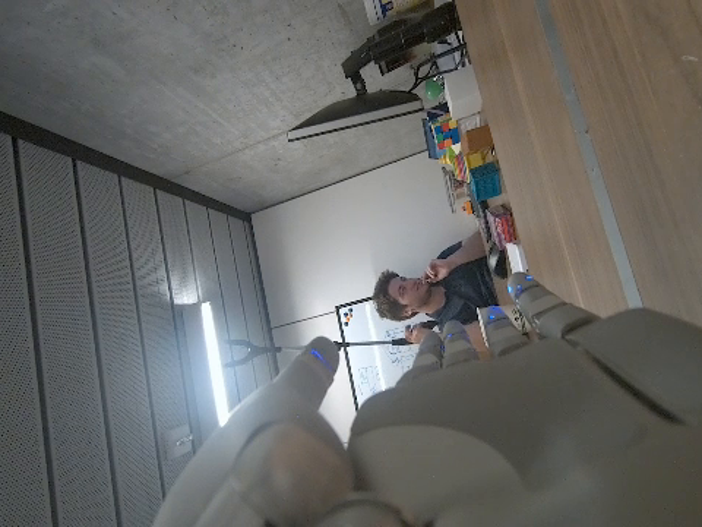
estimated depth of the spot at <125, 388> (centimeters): 144.5
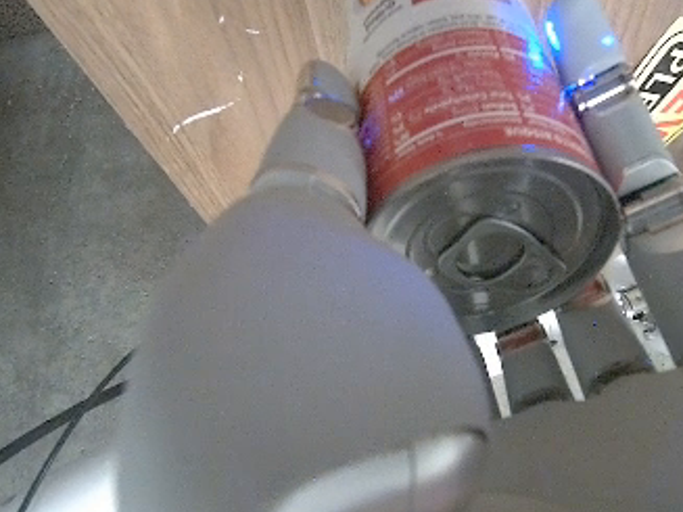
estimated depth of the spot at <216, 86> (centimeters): 25.4
